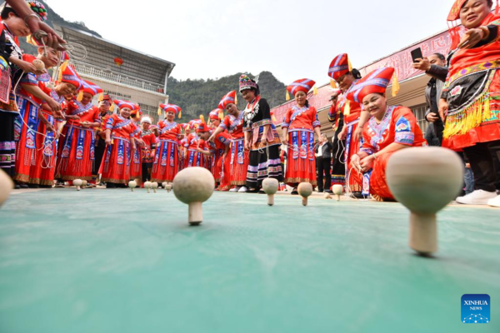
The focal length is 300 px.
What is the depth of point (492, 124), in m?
2.05
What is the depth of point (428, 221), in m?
0.91
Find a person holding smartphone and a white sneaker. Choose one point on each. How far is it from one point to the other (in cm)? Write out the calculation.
Person holding smartphone: pixel (433, 88), depth ≈ 311.2 cm
White sneaker: pixel (477, 197), depth ≈ 218.9 cm
Difference in the image plane ≈ 106.5 cm
Depth difference = 311.2 − 218.9 = 92.3 cm
Distance = √(difference in the image plane² + depth difference²) = √(106.5² + 92.3²) = 140.9 cm
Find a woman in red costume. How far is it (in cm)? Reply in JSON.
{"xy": [348, 113], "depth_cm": 307.1}
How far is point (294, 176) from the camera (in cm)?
378.7
